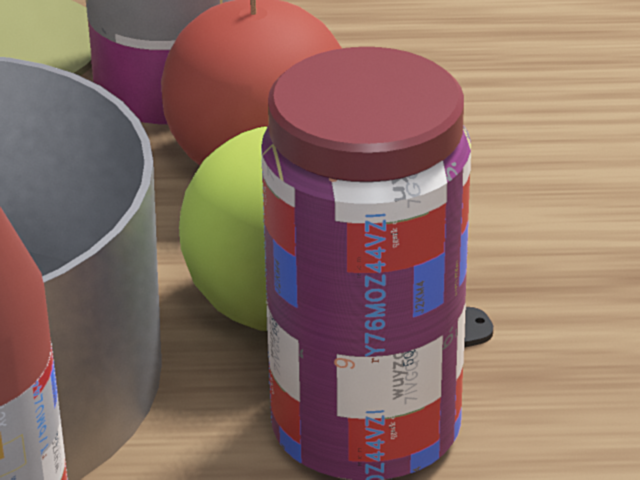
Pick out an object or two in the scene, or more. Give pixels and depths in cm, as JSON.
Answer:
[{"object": "jar", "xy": [366, 260], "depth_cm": 66.1}]

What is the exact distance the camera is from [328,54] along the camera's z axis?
0.69m

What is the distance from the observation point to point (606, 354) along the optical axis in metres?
0.79

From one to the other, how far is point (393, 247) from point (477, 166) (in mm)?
241

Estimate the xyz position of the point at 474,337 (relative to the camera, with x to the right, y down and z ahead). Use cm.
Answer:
(6.1, 3.8, 78.9)

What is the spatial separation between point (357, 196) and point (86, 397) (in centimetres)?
13.5

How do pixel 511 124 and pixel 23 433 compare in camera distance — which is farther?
pixel 511 124

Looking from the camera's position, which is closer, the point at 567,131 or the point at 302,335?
the point at 302,335

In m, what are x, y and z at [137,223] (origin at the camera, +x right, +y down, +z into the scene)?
(-0.064, -0.006, 0.706)

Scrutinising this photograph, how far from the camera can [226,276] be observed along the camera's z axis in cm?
75.9

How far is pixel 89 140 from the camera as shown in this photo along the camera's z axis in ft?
2.58

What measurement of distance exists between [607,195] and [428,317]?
0.21m

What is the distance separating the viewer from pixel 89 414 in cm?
71.8

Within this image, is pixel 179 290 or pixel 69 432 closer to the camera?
pixel 69 432

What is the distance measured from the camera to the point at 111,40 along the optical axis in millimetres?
909

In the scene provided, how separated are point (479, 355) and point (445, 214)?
0.13m

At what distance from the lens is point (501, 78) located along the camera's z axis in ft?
3.13

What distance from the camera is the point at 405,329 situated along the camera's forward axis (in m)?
0.68
